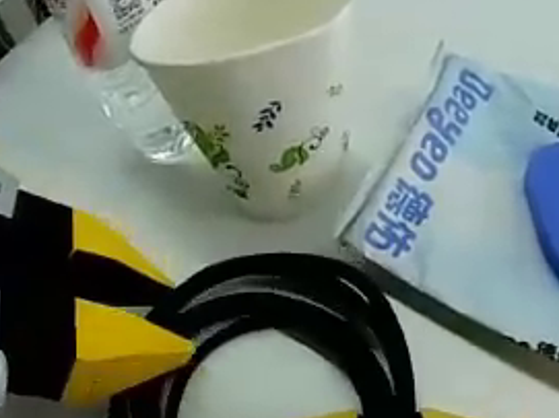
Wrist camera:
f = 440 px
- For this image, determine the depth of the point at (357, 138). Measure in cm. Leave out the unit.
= 19.2
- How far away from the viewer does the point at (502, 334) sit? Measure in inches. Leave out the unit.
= 4.5
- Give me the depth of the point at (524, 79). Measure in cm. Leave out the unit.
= 16.4
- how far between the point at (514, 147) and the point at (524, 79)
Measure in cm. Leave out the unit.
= 3.7
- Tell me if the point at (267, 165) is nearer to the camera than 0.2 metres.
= yep
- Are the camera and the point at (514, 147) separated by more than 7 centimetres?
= yep
